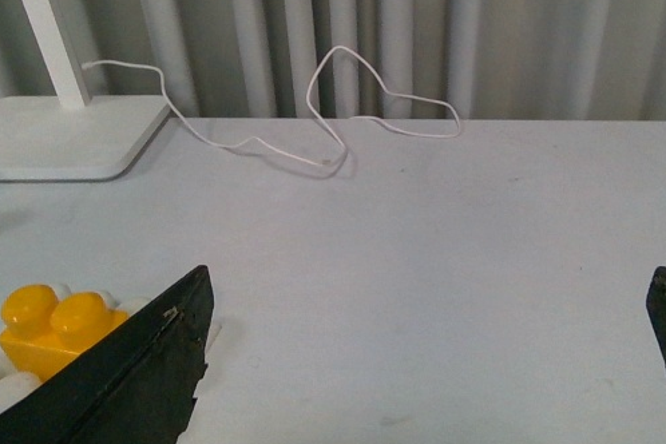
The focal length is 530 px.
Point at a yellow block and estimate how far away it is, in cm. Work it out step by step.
Position in the image: (47, 333)
Edge pixels: (7, 353), (87, 293)
Apparent size = sqrt((87 - 7)^2 + (353 - 293)^2) = 100 px
True size: about 5.4 cm
Distance = focal length * true size / apparent size = 530 * 5.4 / 100 = 28.6 cm
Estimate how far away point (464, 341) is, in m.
0.336
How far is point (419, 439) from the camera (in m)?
0.280
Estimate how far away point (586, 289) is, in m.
0.371
